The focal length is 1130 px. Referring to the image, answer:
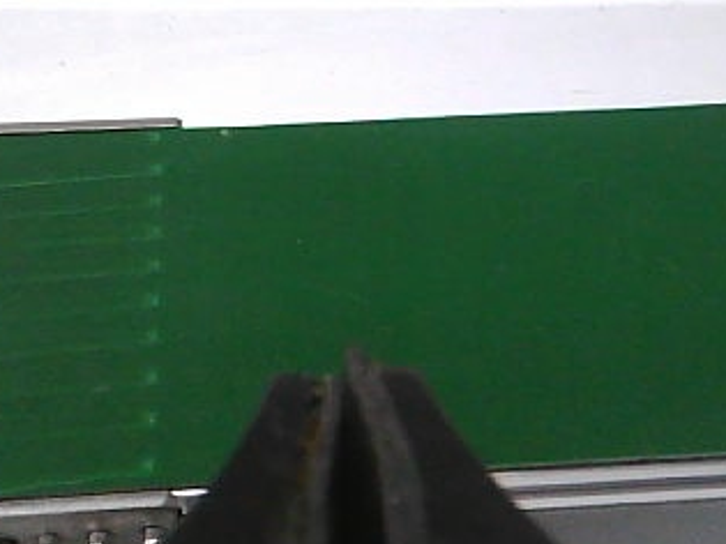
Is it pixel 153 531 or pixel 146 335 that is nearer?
pixel 153 531

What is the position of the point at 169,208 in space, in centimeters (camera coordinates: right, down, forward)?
(-6.6, -2.2, 38.4)

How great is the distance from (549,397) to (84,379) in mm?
138

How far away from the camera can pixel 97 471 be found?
1.038 feet

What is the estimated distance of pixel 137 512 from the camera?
0.311 meters

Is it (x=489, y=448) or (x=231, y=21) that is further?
(x=231, y=21)

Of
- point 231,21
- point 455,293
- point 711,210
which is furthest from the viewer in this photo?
point 231,21

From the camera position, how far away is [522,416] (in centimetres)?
33.4

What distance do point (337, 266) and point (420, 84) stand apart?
0.638ft

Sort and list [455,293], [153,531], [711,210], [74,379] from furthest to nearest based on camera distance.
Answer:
[711,210] → [455,293] → [74,379] → [153,531]

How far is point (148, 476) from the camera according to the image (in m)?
0.316

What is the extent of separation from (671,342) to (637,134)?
0.313 feet

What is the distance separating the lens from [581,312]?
0.360 m

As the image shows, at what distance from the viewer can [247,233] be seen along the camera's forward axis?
14.86 inches

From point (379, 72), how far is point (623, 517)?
0.269 metres

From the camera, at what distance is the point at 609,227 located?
0.385 m

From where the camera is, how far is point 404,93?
53.4 cm

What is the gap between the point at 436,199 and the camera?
391 mm

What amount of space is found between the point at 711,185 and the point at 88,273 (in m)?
0.216

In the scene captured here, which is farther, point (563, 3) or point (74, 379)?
point (563, 3)

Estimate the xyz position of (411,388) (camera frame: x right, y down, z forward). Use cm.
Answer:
(0.5, 1.1, 10.8)

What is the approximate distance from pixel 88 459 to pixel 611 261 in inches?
6.97

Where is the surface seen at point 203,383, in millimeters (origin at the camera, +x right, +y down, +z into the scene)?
(-47, 33, 337)
